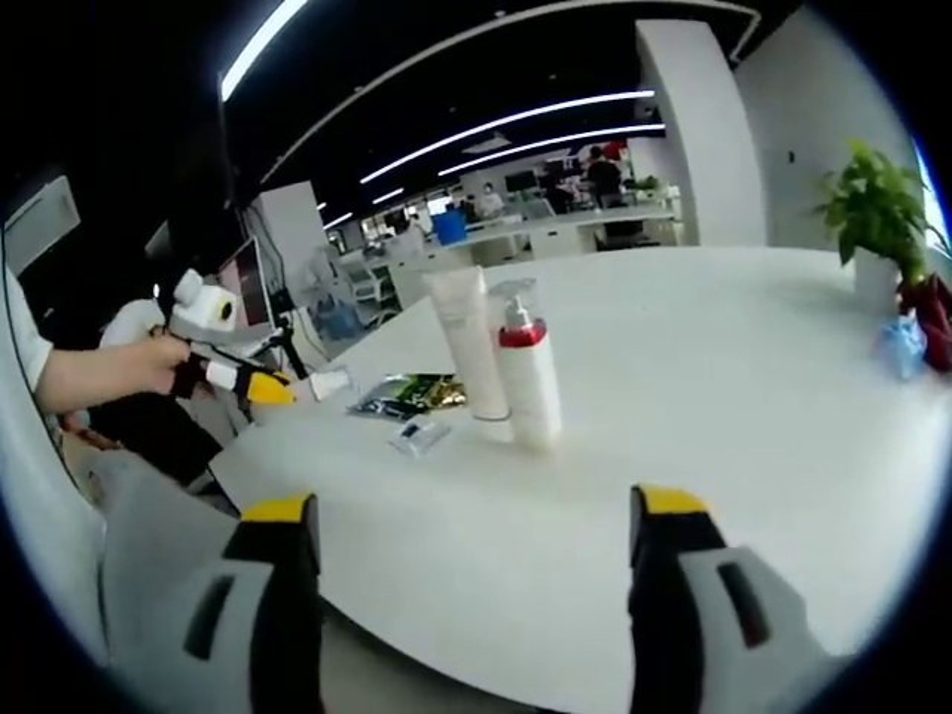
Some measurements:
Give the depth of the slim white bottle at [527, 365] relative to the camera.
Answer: Close to 26 cm.
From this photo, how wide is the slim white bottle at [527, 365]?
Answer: I'd put it at 5 cm.
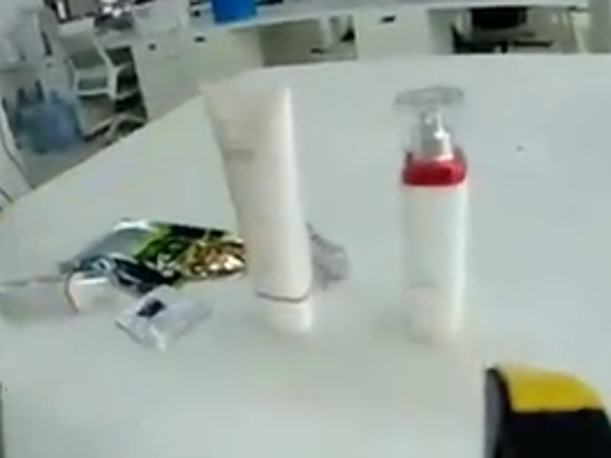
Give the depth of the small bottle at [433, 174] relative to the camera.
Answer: Close to 25 cm.
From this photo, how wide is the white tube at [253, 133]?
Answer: I'd put it at 4 cm.
